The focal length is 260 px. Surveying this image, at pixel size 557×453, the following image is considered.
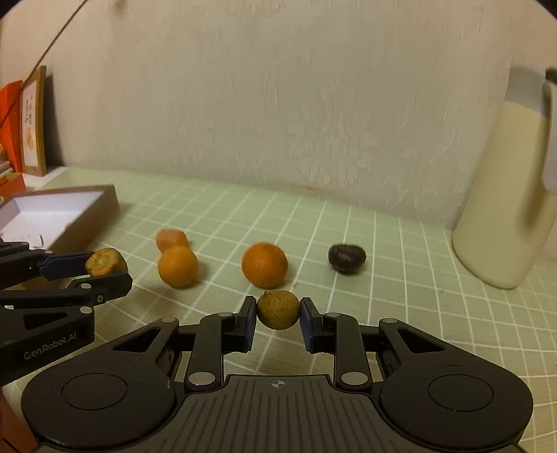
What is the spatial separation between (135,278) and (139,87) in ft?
1.297

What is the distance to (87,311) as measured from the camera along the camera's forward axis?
10.4 cm

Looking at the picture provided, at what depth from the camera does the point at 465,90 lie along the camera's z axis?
9.77 inches

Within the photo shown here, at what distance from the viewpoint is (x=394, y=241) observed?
12.40 inches

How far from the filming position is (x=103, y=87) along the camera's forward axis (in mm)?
411

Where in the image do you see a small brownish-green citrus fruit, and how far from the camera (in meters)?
(278,310), 0.131 meters

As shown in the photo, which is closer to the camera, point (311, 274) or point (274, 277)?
point (274, 277)

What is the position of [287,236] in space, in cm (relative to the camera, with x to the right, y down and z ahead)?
(0.9, -0.5, 31.4)

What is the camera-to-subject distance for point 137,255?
0.273m

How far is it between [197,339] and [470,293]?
0.298 m

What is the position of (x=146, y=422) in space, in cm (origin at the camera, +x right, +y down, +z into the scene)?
(-2.7, 3.7, 3.8)

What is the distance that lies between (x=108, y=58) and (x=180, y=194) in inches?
15.29

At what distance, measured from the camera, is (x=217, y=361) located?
0.215 feet

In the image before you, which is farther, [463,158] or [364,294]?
[463,158]

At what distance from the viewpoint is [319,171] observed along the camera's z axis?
0.397 metres

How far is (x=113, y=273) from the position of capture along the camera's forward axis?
0.158 metres

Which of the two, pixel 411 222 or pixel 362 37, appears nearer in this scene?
pixel 362 37

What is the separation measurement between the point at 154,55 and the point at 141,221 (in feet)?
1.040

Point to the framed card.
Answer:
[34,122]
